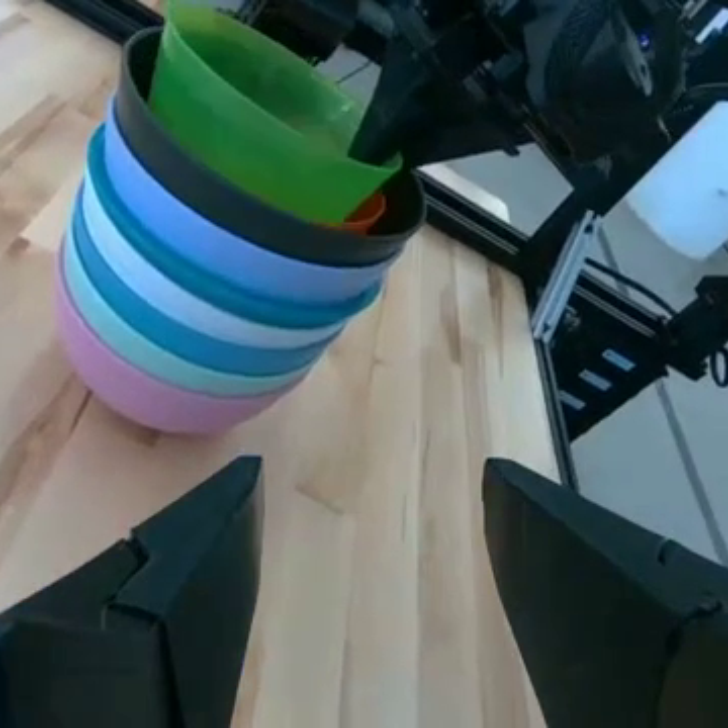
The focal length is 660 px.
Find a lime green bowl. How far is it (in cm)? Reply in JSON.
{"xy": [243, 102], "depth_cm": 23.7}
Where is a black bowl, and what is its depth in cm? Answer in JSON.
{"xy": [298, 239], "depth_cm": 25.3}
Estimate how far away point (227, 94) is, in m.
0.237
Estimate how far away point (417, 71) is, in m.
0.282
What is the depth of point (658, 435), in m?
2.458
